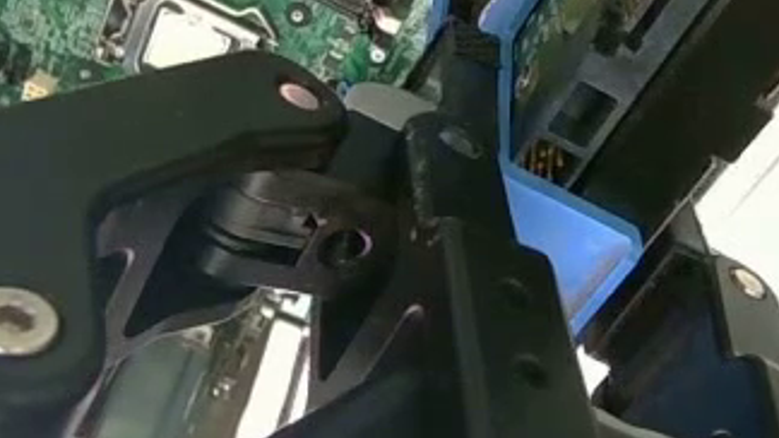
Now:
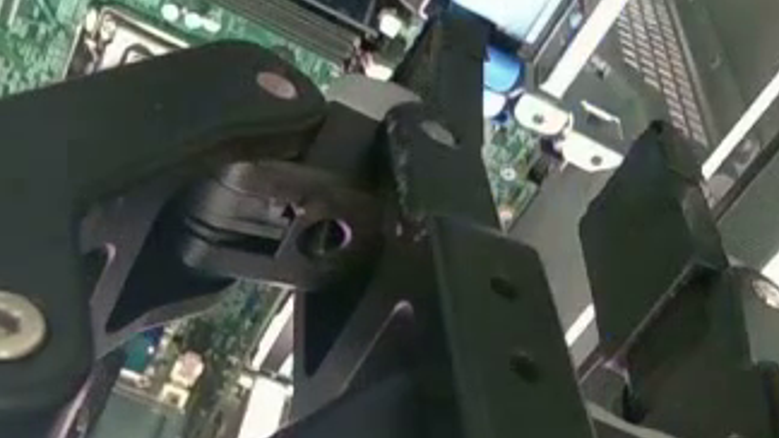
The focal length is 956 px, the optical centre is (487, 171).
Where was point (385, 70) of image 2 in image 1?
[395, 28]
